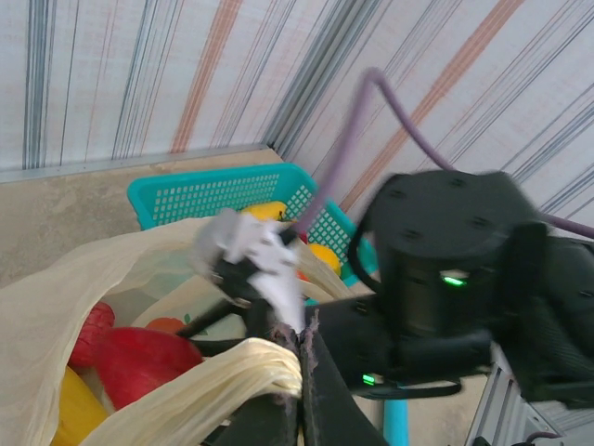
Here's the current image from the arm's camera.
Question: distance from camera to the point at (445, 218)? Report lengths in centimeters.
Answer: Roughly 14.7 centimeters from the viewpoint.

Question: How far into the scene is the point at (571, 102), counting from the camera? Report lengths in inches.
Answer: That's 23.6 inches.

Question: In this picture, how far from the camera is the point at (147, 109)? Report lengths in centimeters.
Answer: 62.7 centimeters from the camera.

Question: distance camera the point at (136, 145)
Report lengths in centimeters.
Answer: That's 67.2 centimeters.

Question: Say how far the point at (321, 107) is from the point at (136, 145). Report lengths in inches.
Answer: I'd say 17.2 inches.

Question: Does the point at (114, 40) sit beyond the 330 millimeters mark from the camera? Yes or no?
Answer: yes

